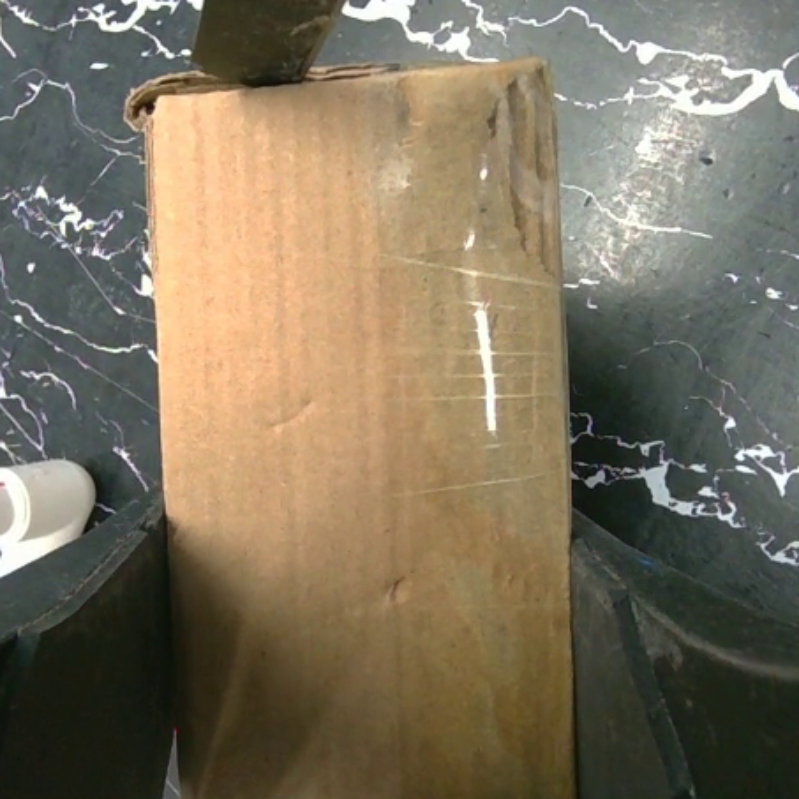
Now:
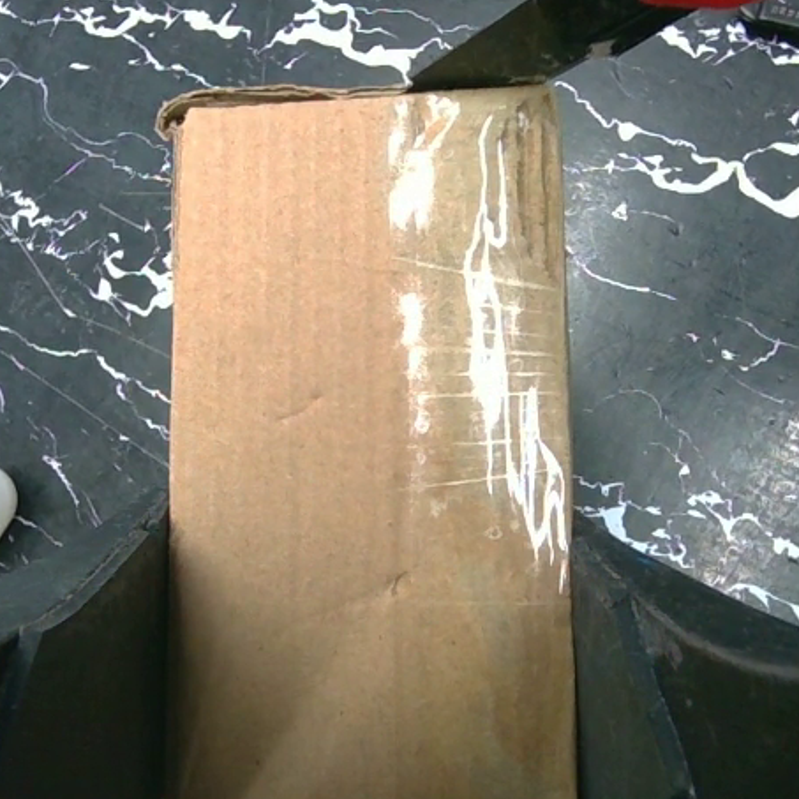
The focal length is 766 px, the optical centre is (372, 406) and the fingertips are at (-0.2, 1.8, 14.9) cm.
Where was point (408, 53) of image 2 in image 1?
[406, 1]
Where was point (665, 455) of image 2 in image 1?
[708, 409]
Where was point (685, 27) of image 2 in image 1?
out of view
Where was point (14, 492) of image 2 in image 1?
[91, 483]
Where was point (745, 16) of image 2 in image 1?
out of view
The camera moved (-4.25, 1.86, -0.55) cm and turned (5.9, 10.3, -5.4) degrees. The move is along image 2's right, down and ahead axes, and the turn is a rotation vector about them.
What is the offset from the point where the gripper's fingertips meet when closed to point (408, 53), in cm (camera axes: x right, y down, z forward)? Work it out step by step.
Match in image 1: (406, 1)
Lens distortion: small
With the camera's turn undone = (406, 1) rotated by (-5.9, -10.3, 5.4) degrees = (302, 94)
Shift in x = 302 - 408 = -106 px
Pixels from centre = 302 - 372 = -70 px
Depth = (focal length × move right - pixels from centre × move ahead) / shift = (766 × (-4.25) - (-70) × (-0.55)) / (-106) = (-3255.5 - 38.5) / (-106) = -3294 / (-106) = 31.1 cm
Right of the camera = (x - centre x) × depth / focal length = (408 - 372) × 31.1 / 766 = 1.5 cm
Down from the camera = (y - centre y) × depth / focal length = (53 - 406) × 31.1 / 766 = -14.3 cm
From the fingertips = (right, down, depth) - fingertips = (1.5, -14.3, 31.1) - (-0.2, 1.8, 14.9) = (1.7, -16.1, 16.2) cm
Is that point where the fingertips would close? no
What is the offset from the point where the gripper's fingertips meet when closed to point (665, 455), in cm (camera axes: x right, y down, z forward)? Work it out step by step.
Match in image 1: (708, 409)
Lens distortion: small
With the camera's turn undone = (708, 409) rotated by (-5.9, -10.3, 5.4) degrees = (551, 510)
Shift in x = 551 - 665 = -114 px
Pixels from centre = 551 - 372 = 179 px
Depth = (focal length × move right - pixels from centre × move ahead) / shift = (766 × (-4.25) - 179 × (-0.55)) / (-114) = (-3255.5 - (-98.45)) / (-114) = -3157.05 / (-114) = 27.7 cm
Right of the camera = (x - centre x) × depth / focal length = (665 - 372) × 27.7 / 766 = 10.6 cm
Down from the camera = (y - centre y) × depth / focal length = (455 - 406) × 27.7 / 766 = 1.8 cm
From the fingertips = (right, down, depth) - fingertips = (10.6, 1.8, 27.7) - (-0.2, 1.8, 14.9) = (10.8, 0.0, 12.8) cm
Is that point where the fingertips would close? no
